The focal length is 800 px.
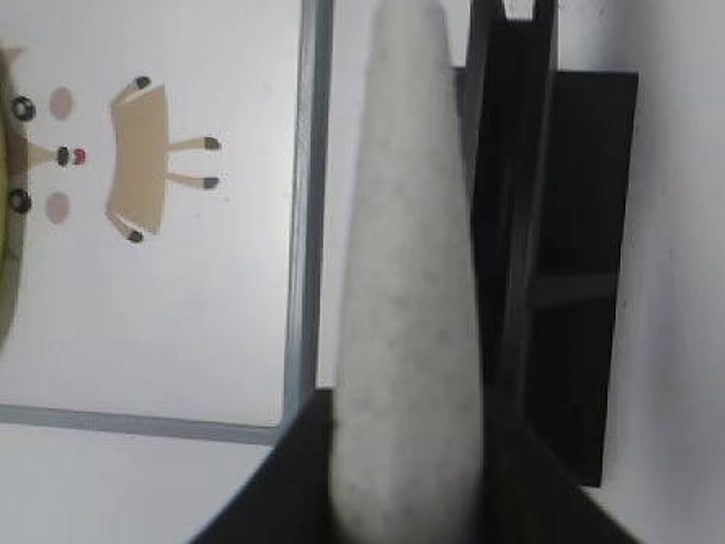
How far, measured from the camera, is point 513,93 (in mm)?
183

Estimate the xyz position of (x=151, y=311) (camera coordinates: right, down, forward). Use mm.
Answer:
(-85, 16, 332)

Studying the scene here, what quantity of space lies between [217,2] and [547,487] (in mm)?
278

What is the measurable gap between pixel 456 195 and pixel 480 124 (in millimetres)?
79

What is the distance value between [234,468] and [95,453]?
6.2 centimetres

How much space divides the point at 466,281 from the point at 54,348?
0.922ft

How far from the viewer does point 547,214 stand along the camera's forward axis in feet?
0.960

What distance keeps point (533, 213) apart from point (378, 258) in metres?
0.087

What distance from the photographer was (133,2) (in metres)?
0.330

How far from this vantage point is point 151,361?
1.093 ft

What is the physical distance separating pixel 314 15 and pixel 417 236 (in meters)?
0.232

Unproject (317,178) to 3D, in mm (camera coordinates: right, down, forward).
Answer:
(-17, -37, 317)

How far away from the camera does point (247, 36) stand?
31.9cm

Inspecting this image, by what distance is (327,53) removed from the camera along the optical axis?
315 millimetres

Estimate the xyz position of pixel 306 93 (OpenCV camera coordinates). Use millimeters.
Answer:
(-22, -69, 314)

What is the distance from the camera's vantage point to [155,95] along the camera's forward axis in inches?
12.93

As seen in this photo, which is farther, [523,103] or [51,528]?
[51,528]

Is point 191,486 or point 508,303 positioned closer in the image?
point 508,303

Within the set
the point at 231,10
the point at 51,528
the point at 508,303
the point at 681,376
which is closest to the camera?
the point at 508,303

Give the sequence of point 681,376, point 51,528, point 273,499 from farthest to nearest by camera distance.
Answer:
point 51,528, point 681,376, point 273,499

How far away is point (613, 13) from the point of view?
290mm

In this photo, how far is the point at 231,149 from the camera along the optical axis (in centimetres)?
32.2
